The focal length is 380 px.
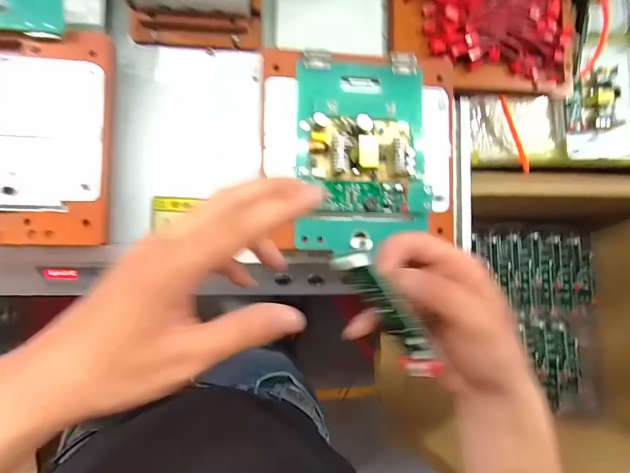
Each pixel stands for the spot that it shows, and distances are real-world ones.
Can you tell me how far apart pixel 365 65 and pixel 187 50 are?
201mm

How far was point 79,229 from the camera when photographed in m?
0.348

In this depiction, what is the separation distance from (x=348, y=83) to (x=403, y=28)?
0.138 metres

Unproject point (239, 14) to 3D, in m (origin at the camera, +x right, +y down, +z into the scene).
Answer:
(-0.080, -0.235, 0.404)

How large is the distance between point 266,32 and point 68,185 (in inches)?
10.50

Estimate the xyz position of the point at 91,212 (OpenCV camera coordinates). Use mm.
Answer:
(-207, -22, 353)

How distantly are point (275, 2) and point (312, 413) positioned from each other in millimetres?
505

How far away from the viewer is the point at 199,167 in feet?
1.548

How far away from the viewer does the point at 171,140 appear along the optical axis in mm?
457

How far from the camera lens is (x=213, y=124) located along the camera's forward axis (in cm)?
46.3

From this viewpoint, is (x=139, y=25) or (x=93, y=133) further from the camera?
(x=139, y=25)

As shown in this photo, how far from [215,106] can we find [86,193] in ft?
0.595

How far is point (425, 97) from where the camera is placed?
0.390 meters

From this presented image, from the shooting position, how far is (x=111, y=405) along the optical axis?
7.17 inches

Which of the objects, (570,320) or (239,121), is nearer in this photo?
(239,121)

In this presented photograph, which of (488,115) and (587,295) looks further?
(587,295)

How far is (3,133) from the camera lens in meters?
0.349

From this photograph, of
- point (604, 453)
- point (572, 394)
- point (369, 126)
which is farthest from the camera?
point (572, 394)

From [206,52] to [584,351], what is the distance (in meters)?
0.847

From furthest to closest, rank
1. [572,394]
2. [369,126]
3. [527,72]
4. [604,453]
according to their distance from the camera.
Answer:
[572,394] → [604,453] → [527,72] → [369,126]

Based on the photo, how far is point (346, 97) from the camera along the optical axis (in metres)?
0.378

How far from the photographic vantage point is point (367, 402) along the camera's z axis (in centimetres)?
134.5

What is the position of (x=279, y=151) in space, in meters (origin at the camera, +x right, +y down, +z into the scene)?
(-0.035, -0.083, 0.376)
